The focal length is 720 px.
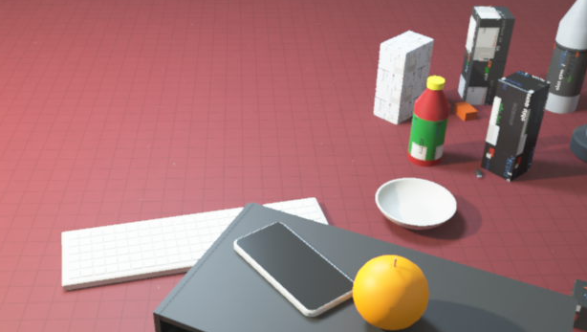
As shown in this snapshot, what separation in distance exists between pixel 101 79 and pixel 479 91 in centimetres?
85.4

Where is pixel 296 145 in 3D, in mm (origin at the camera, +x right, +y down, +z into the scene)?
(7, -40, 1439)

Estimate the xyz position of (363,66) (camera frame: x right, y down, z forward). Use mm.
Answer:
(170, -241, 1753)

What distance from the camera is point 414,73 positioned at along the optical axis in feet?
4.874

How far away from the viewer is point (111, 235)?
3.800 feet

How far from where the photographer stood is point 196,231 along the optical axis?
1175 millimetres

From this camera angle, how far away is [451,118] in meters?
1.549

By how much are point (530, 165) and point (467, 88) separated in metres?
0.271

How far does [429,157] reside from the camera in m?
1.374

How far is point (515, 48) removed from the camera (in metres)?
1.864

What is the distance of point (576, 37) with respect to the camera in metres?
1.485

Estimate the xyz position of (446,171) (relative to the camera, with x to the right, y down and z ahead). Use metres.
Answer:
(0.292, 0.011, 1.374)

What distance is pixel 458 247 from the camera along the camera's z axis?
3.889 feet

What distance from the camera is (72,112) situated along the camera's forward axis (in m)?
1.530
